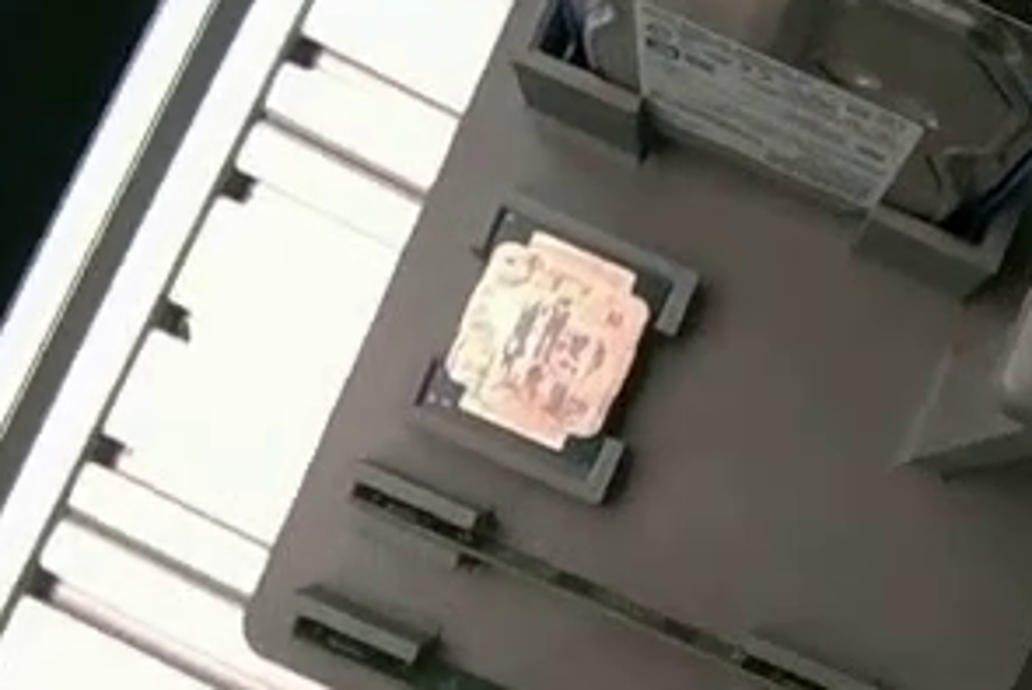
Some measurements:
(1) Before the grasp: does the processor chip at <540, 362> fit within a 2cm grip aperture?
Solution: no
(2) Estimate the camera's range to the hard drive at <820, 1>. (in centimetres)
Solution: Maybe 23.3cm.
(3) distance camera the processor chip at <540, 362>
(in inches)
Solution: 13.7in, roughly.
